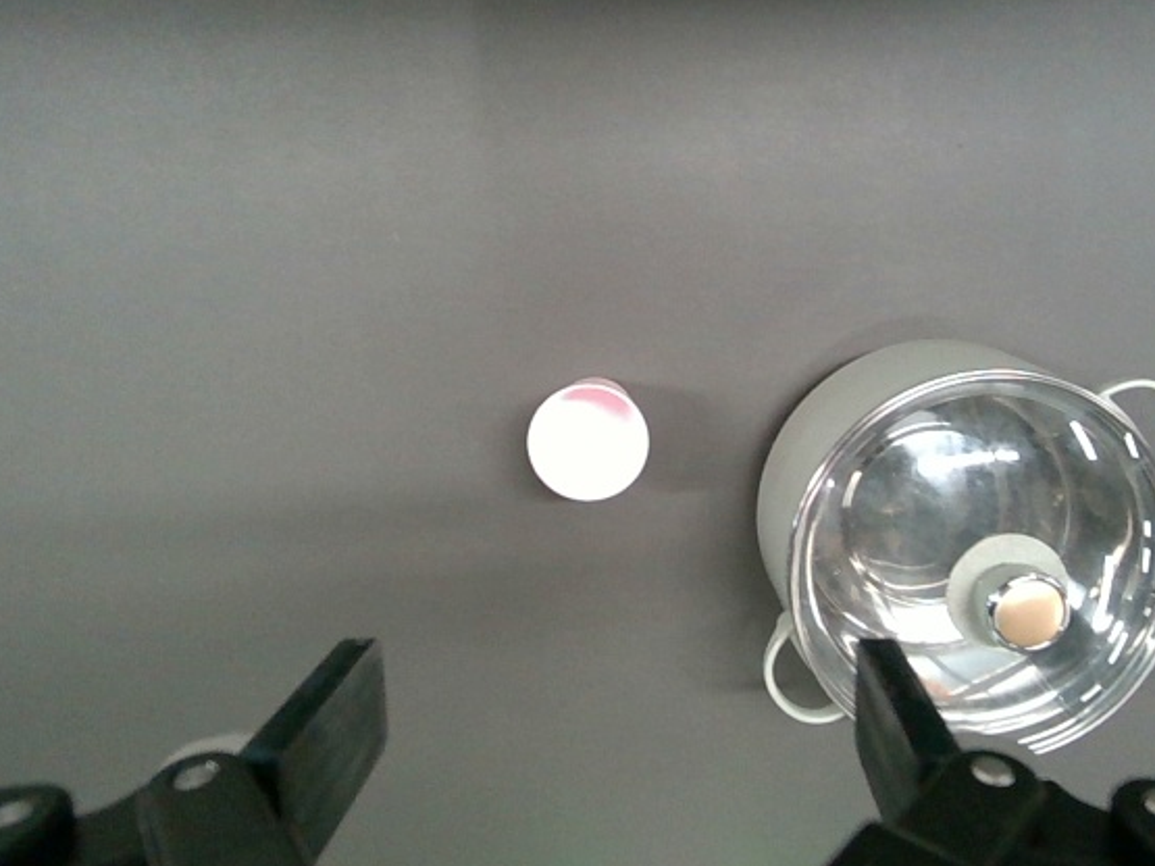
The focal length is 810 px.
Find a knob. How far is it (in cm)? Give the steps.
Location: (1016, 600)
Endpoints: (1003, 639), (1056, 586)
Size in pixels = √((1056 - 1003)² + (639 - 586)²) = 75 px
Physical size ≈ 4.0 cm
Distance from the camera = focal length × physical size / size in pixels = 810 × 4.0 / 75 = 43.2 cm
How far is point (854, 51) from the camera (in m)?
0.556
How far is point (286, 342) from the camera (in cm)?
58.2
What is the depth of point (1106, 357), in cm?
59.8
